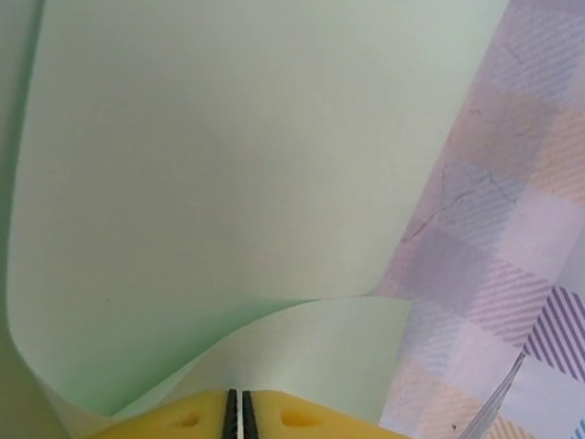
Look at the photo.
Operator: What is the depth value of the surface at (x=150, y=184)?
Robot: The distance between the lens and the surface at (x=150, y=184) is 7.1 cm.
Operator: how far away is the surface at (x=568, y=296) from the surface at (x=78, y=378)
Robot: The actual distance between the surface at (x=78, y=378) and the surface at (x=568, y=296) is close to 63.5 cm.
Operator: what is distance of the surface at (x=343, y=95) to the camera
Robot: From where the picture was taken, the surface at (x=343, y=95) is about 9.9 cm away.
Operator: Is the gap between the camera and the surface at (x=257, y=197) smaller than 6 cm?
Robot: no
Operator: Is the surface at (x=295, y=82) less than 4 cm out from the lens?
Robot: no
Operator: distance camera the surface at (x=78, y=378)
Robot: The surface at (x=78, y=378) has a depth from the camera of 7.5 cm.
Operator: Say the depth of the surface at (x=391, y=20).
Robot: The surface at (x=391, y=20) appears at a camera distance of 10.0 cm.
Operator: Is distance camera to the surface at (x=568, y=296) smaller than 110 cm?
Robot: yes
